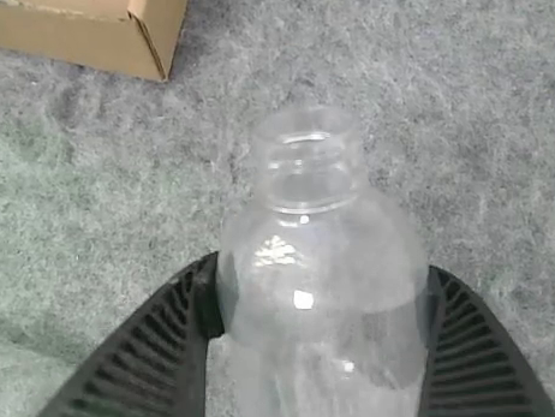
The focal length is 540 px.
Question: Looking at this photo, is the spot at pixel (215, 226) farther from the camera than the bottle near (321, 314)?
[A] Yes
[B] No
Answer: A

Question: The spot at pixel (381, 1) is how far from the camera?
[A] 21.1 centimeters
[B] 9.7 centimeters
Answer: A

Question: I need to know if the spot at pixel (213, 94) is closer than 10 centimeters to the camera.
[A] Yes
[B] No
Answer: B

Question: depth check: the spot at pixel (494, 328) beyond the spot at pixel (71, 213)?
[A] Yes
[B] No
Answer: B

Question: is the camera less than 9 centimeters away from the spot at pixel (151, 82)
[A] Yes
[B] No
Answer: B

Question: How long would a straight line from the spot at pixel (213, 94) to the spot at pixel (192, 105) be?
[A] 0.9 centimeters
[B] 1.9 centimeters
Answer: A

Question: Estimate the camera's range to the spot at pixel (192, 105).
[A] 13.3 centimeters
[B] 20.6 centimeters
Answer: B

